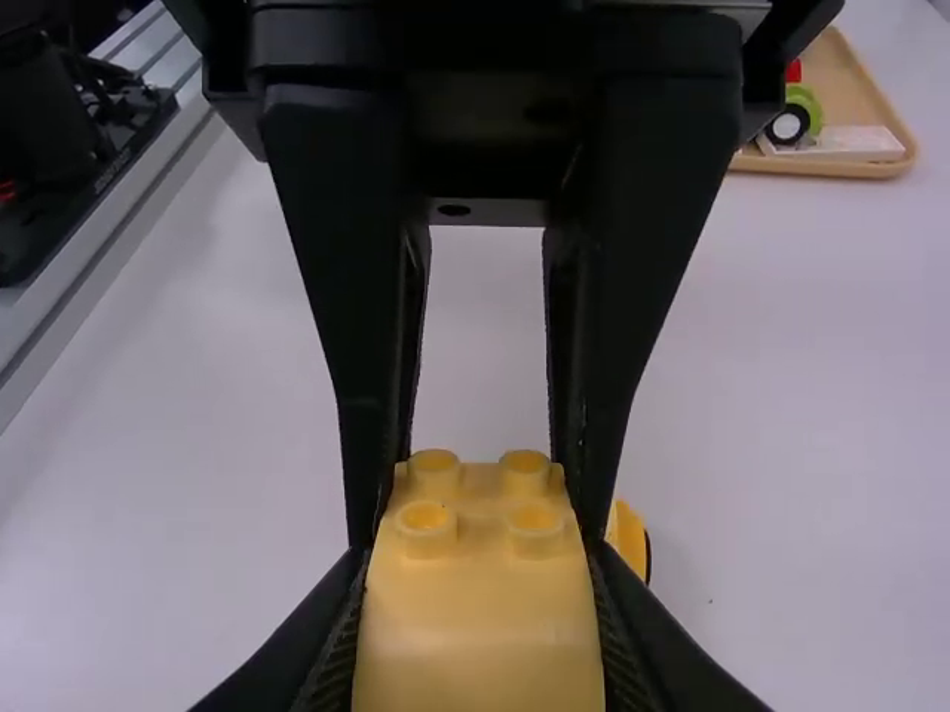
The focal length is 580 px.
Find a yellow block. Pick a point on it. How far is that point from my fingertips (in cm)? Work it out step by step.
Where the fingertips would meet: pixel (480, 576), depth ≈ 9.5 cm
Yellow block: pixel (480, 622), depth ≈ 7.5 cm
Ahead = object depth − fingertip depth = 7.5 − 9.5 = -2.0 cm
Right of the fingertips ≈ 0.0 cm
Down from the fingertips ≈ -0.1 cm
Straight-line distance = √(ahead² + right² + down²) = √((-2.0)² + 0.0² + (-0.1)²) = 2.0 cm
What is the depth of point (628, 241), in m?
0.08
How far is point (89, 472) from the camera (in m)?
0.28
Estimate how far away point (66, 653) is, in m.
0.23
